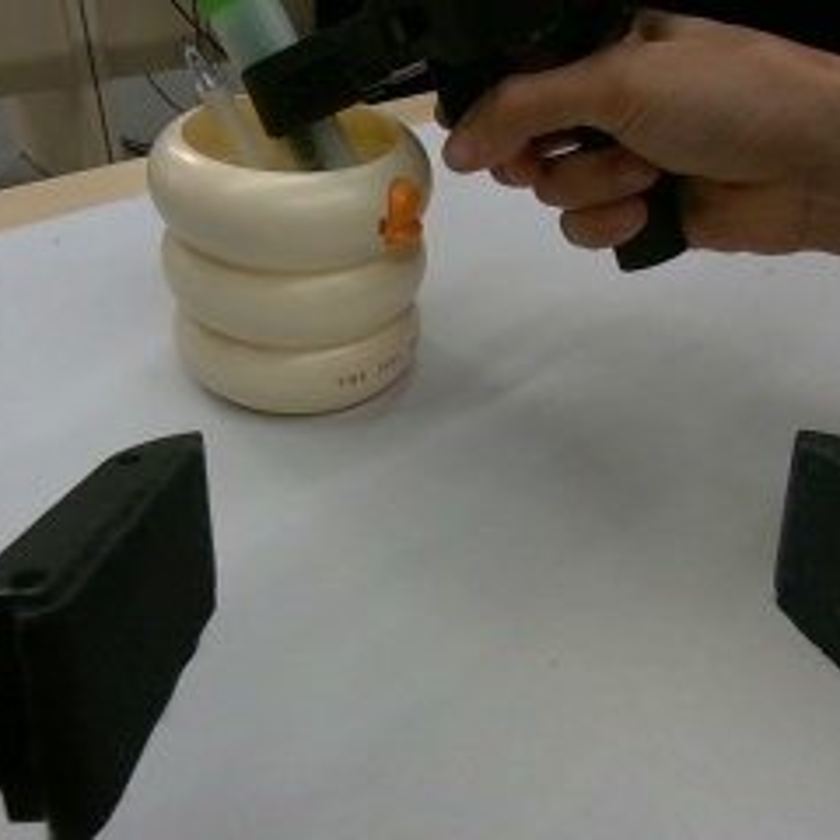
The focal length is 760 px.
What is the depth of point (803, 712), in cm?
22.4
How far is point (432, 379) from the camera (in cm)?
33.2
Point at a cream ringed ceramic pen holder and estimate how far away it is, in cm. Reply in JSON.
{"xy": [292, 250], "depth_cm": 25.0}
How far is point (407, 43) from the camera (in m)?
0.214
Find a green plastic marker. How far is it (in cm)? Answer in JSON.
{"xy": [316, 148], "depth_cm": 27.4}
